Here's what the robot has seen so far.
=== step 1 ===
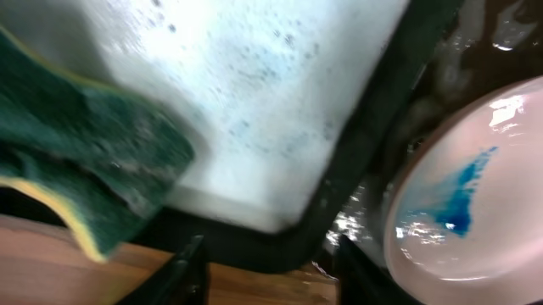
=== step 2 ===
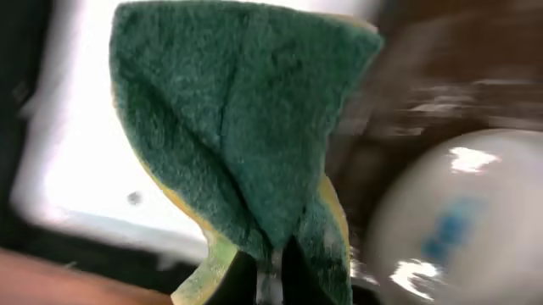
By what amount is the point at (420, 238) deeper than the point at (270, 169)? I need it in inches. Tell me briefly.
I'd say 6.2 inches.
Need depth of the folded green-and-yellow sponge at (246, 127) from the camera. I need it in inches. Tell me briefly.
That's 3.0 inches.
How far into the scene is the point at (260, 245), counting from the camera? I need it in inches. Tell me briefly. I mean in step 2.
Around 3.2 inches.
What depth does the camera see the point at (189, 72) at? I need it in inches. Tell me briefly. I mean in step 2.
The camera is 2.9 inches from the point at (189, 72).
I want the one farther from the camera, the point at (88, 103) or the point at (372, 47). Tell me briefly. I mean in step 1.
The point at (372, 47) lies farther out.
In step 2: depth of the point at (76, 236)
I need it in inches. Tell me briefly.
Approximately 8.0 inches.
